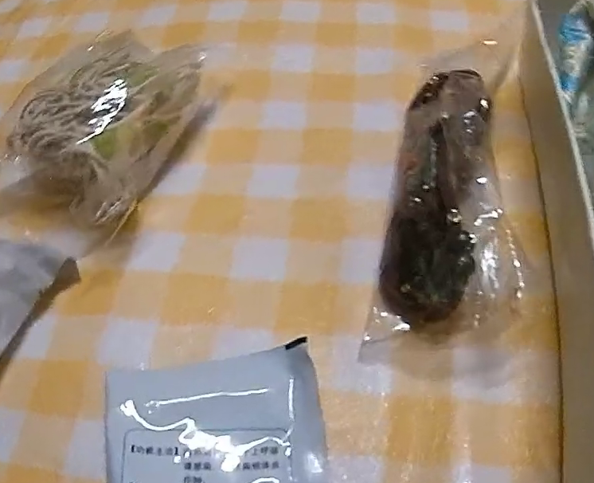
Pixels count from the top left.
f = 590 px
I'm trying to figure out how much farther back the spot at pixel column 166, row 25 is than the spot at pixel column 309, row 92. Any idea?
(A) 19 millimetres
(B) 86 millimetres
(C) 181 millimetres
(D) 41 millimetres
(D) 41 millimetres

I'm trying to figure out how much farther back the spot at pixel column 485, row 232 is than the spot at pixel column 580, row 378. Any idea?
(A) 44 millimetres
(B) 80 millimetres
(A) 44 millimetres

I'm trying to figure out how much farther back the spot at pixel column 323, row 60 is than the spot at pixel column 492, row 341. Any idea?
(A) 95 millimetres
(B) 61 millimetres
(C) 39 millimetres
(A) 95 millimetres

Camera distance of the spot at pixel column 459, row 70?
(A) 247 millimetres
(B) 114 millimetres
(A) 247 millimetres

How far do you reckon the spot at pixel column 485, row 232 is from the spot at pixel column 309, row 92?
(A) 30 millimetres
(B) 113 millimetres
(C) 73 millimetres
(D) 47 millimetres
(B) 113 millimetres

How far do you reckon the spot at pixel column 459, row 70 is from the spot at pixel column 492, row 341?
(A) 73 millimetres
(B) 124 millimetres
(B) 124 millimetres

